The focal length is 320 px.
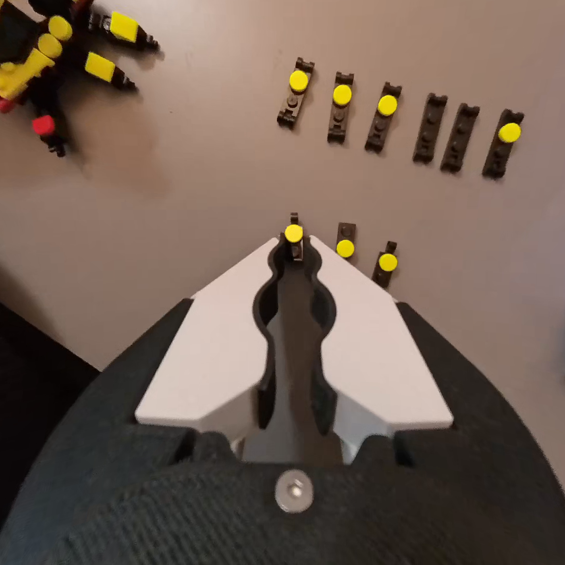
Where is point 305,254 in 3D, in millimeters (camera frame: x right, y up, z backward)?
(10, 12, -136)

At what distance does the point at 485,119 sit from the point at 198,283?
15.4 centimetres

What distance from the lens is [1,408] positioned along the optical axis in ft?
0.468

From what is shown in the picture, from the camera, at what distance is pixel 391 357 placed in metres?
0.077

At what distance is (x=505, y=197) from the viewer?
0.145 metres

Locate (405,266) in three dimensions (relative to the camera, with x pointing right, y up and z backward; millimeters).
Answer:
(60, 8, -153)

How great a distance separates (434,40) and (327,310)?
0.132m

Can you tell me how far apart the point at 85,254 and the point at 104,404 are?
11.7 centimetres

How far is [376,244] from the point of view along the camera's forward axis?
0.500 feet

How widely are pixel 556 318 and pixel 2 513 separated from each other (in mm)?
249

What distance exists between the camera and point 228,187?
153 mm

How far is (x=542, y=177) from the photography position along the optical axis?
0.142 metres

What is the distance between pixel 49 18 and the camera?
0.416ft

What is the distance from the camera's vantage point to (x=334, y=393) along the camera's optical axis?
0.071 meters

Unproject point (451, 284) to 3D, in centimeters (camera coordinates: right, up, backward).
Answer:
(8.2, 0.0, -15.3)

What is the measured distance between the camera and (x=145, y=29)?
0.143m

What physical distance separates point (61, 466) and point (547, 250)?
0.628ft
